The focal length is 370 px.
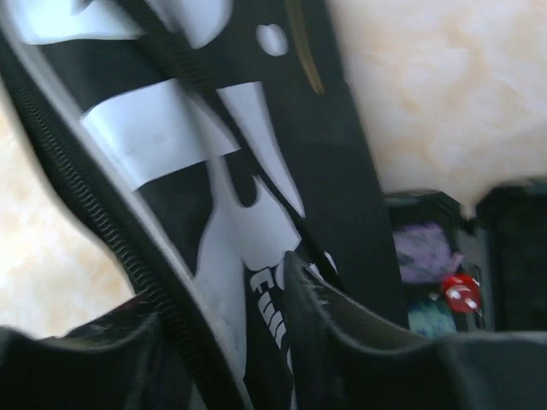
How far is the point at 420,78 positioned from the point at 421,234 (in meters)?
0.125

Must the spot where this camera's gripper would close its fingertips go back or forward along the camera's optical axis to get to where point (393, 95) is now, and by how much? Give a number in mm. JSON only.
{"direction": "forward", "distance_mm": 138}

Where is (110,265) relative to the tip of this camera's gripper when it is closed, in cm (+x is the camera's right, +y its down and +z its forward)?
(-13.2, 3.2, 17.1)

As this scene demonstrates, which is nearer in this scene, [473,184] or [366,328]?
[366,328]

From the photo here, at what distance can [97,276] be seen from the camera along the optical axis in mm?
321

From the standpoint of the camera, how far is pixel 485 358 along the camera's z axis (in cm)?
3.3

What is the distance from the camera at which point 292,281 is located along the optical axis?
116 millimetres

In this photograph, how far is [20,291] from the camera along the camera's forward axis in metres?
0.329

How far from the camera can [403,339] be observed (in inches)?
2.65

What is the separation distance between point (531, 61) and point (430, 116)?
0.257 feet

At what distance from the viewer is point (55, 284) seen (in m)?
0.325

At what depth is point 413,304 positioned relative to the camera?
245 millimetres

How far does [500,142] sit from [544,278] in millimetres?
106

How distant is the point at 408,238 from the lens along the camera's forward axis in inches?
9.26

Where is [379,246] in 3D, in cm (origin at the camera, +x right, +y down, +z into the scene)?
(6.3, 2.5, 22.7)

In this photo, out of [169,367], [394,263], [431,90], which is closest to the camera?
[169,367]

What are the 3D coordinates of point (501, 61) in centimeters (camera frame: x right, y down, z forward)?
(16.7, -10.5, 27.8)

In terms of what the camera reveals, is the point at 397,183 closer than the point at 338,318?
No

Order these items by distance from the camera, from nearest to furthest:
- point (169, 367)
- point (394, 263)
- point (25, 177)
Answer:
point (169, 367) → point (394, 263) → point (25, 177)

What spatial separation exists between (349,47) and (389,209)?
13.1 cm

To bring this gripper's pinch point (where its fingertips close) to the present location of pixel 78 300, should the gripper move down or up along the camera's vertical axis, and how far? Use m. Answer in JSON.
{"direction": "down", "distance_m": 0.065}

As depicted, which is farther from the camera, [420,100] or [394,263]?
[420,100]

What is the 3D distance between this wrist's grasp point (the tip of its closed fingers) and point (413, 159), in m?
0.194

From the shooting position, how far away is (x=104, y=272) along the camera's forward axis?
320 mm

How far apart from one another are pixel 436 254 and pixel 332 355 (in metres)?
0.189

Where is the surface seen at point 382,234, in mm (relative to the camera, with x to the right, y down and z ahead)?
(67, 18, 231)

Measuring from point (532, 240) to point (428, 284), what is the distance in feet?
0.217
